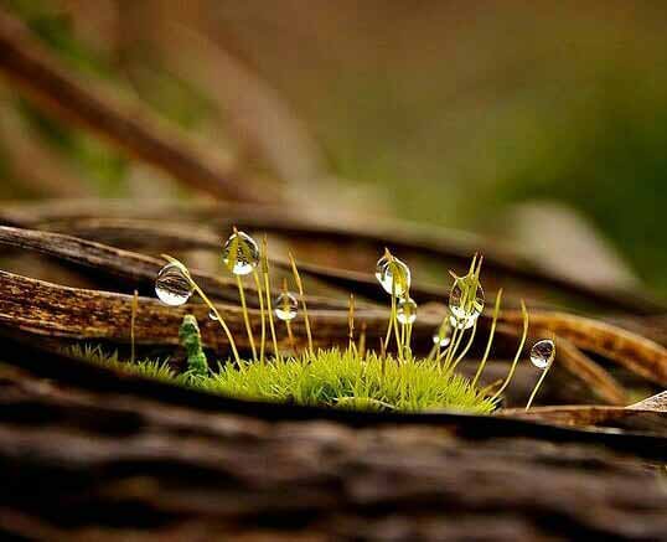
Tell me the actual length of the moss clump. [centimetres]
about 3 cm

What's the distance to the moss clump from the camera position? [centimetres]
about 14 cm

